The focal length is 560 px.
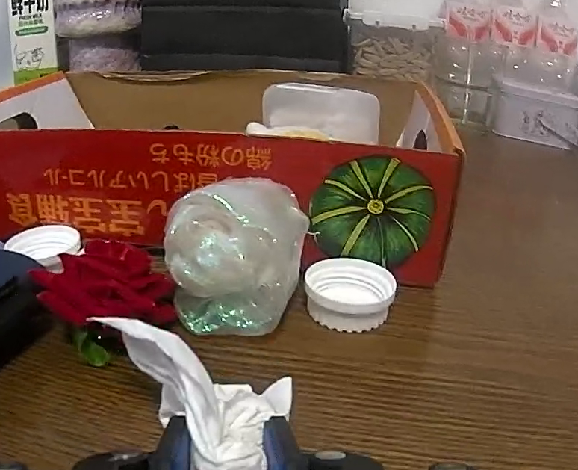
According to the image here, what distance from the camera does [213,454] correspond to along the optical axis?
12.3 cm

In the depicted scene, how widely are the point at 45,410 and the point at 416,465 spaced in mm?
134

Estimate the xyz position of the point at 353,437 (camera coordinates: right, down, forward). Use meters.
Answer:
(0.023, 0.069, 0.182)

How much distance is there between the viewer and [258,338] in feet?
0.761

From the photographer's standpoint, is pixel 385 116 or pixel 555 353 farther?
pixel 385 116

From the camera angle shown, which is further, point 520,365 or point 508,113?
point 508,113

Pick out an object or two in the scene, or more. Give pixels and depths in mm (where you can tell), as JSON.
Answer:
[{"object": "crumpled white tissue", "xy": [218, 431], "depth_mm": 129}, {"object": "crumpled clear bag", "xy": [234, 259]}]

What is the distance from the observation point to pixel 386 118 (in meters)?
0.467

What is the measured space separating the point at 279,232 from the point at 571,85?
0.616m

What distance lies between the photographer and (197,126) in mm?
497

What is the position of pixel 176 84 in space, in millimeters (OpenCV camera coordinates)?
(-98, -138, 483)

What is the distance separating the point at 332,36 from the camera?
0.635m

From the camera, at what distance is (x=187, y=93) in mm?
485

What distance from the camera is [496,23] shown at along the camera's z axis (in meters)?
0.648

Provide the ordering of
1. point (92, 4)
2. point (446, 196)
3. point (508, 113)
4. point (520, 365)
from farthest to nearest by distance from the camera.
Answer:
point (92, 4)
point (508, 113)
point (446, 196)
point (520, 365)

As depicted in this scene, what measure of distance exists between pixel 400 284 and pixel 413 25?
442 mm

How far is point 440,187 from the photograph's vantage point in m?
0.252

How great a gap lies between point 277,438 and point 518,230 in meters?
0.295
